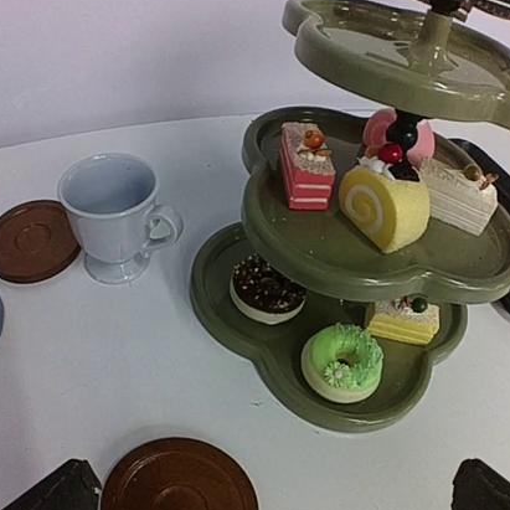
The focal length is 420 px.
Turned a quarter turn clockwise, would the white mug sit above the yellow roll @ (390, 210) in the picture? -> Yes.
If the white mug were shoved sideways into the yellow roll, which side of the white mug would take the hit, left or right, as the camera sees it? -> Right.
